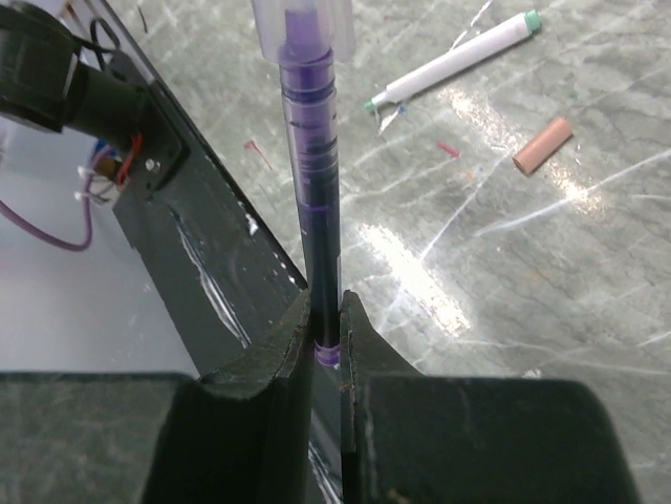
Compared with the point at (603,317), the point at (433,78) is farther from the lens by 0.06 meters.
Relative to the camera, the point at (455,330) sits at a depth of 0.23 meters.
In camera coordinates, the point at (275,486) has a depth of 0.07 meters.
The depth of the point at (158,123) is 0.40 meters.
In camera coordinates, the point at (576,97) has a depth of 0.22 meters.
